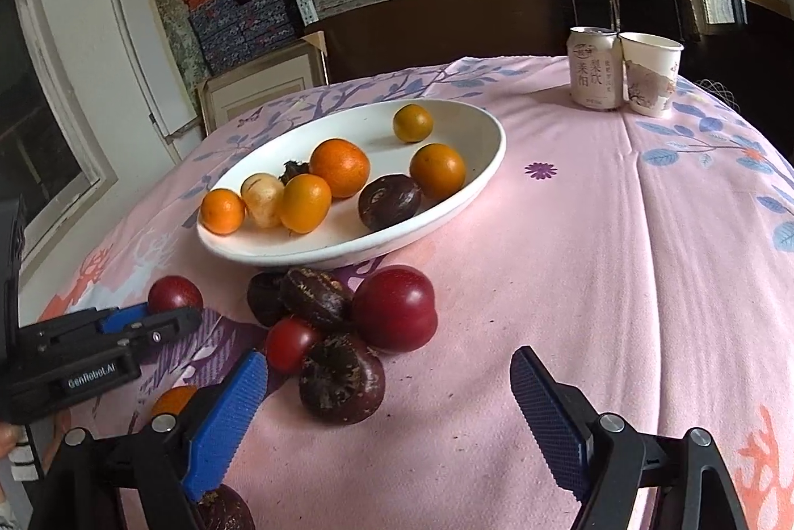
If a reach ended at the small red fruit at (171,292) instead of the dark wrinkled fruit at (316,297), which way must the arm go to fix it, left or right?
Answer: right
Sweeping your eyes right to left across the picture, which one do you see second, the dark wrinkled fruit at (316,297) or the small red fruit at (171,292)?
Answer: the small red fruit
